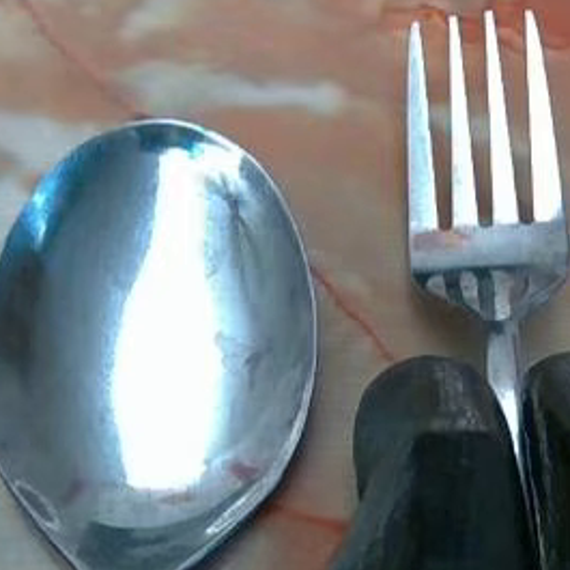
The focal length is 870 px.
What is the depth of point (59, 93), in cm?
13.9
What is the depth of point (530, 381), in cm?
9.3
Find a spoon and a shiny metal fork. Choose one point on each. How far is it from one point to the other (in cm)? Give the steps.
Spoon: at (149, 336), depth ~ 11.7 cm
Shiny metal fork: at (502, 267), depth ~ 13.5 cm
Difference in the image plane ~ 5.1 cm
Depth difference = 13.5 - 11.7 = 1.8 cm
Distance = sqrt(difference in the image plane**2 + depth difference**2) = sqrt(5.1**2 + 1.8**2) = 5.4 cm
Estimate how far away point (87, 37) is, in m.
0.149
